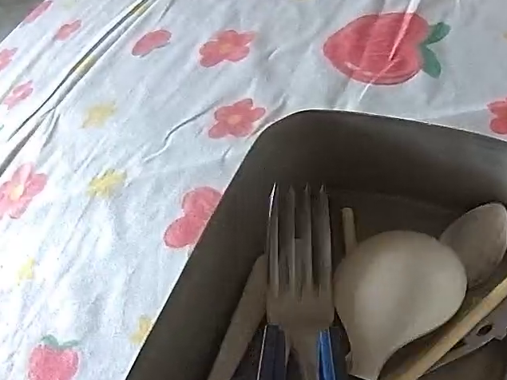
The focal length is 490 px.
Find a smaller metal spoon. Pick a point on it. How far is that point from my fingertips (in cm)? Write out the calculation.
Where the fingertips would meet: at (304, 358), depth ≈ 12.9 cm
Smaller metal spoon: at (480, 235), depth ≈ 19.5 cm
Forward = object depth - fingertip depth = 19.5 - 12.9 = 6.6 cm
Right of the fingertips ≈ 7.3 cm
Down from the fingertips ≈ -3.1 cm
Total distance = √(forward² + right² + down²) = √(6.6² + 7.3² + (-3.1)²) = 10.3 cm
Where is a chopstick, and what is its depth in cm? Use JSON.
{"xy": [472, 323], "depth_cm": 17.9}
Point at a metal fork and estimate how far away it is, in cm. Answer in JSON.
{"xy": [300, 243], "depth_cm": 20.3}
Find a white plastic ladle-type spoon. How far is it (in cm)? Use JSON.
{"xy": [404, 283], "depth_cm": 18.0}
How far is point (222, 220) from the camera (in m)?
0.189
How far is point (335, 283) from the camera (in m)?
0.192
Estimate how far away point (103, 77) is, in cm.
36.2
